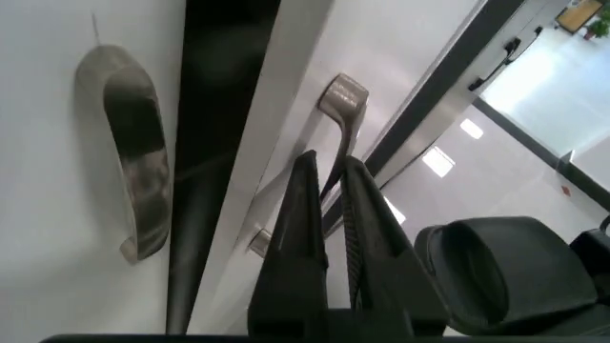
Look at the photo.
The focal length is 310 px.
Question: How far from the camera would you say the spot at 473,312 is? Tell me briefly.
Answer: I'd say 22.0cm.

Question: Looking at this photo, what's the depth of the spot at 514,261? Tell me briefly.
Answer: The camera is 22.7cm from the spot at 514,261.

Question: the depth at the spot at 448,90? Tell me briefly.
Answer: It's roughly 48.3cm from the lens.

